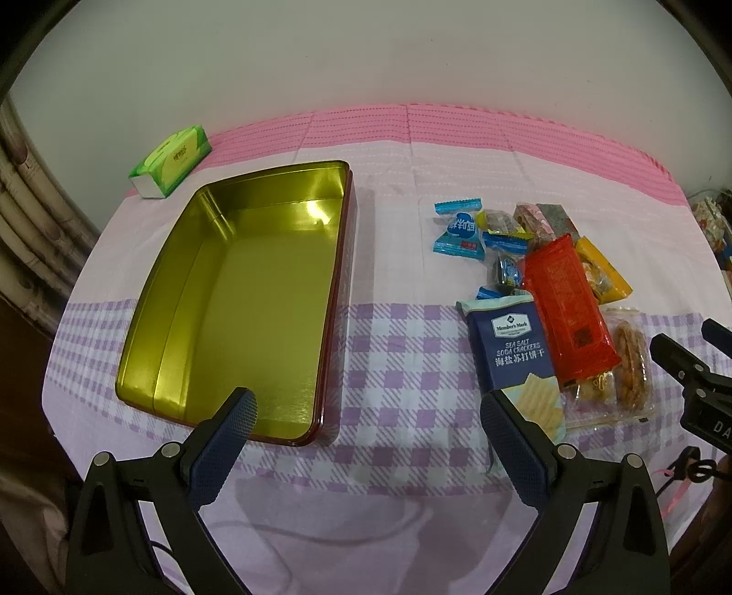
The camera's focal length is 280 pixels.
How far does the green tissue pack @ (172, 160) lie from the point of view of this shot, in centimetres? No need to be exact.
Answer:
Along the camera's viewing axis, the green tissue pack @ (172, 160) is 32 centimetres out.
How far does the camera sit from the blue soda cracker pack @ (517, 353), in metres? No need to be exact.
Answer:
From the viewpoint of this photo, the blue soda cracker pack @ (517, 353) is 0.17 metres away.
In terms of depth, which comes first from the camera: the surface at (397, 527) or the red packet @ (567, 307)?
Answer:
Of the surface at (397, 527) and the red packet @ (567, 307), the one in front from the camera's view is the surface at (397, 527).
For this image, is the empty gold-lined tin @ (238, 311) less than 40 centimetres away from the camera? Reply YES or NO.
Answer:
YES
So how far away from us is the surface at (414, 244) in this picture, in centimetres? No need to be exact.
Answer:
The surface at (414, 244) appears at a camera distance of 24 centimetres.
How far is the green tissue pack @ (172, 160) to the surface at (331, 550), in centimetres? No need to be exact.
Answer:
The segment joining the green tissue pack @ (172, 160) and the surface at (331, 550) has a length of 52 centimetres.
